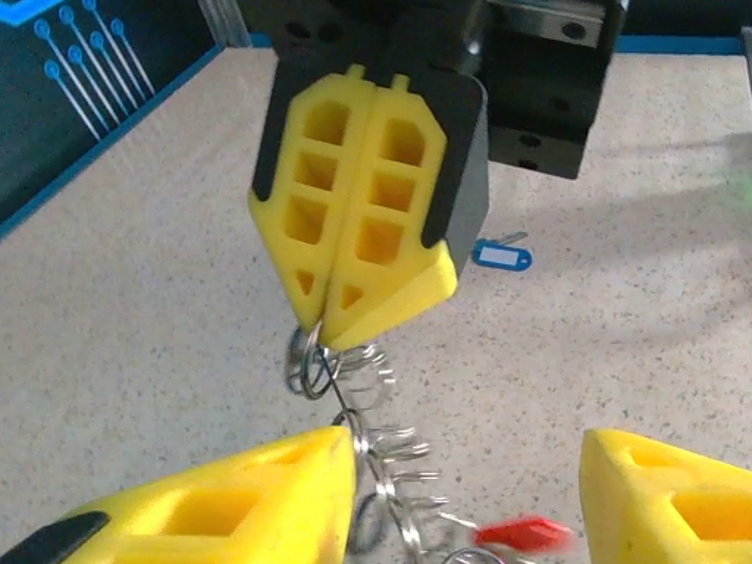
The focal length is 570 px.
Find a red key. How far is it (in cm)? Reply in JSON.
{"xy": [535, 535], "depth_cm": 30.9}
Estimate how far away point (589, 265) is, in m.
0.45
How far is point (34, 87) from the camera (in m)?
0.62
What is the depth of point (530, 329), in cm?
41.0
